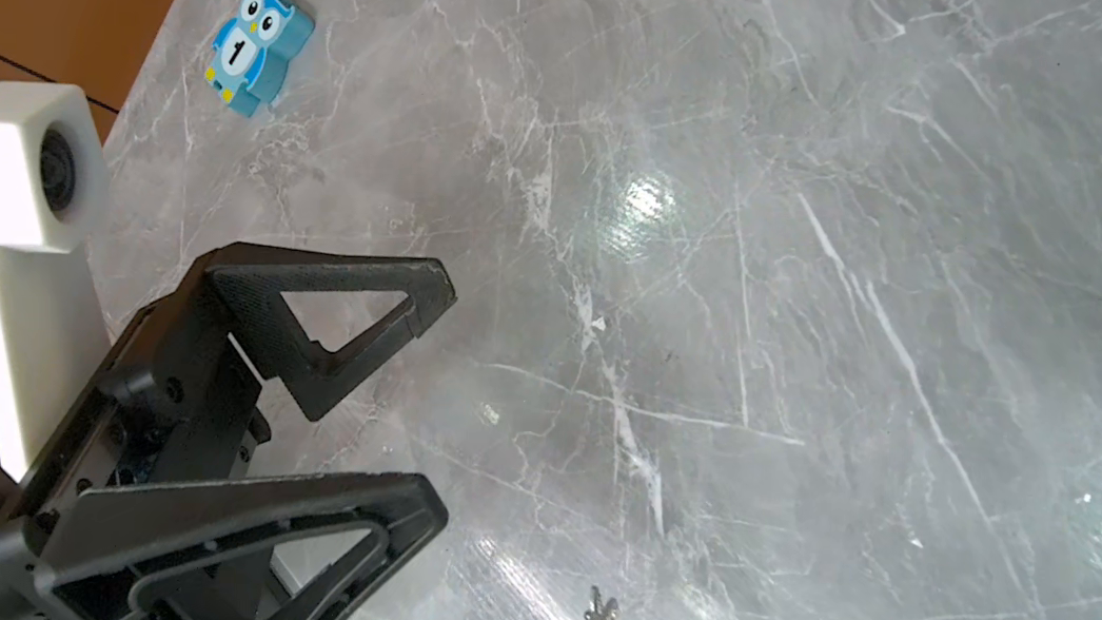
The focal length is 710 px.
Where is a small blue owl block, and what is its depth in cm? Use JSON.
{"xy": [264, 32], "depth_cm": 43.0}
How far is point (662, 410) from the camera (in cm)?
29.8
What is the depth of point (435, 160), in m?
0.375
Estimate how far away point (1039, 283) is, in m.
0.239
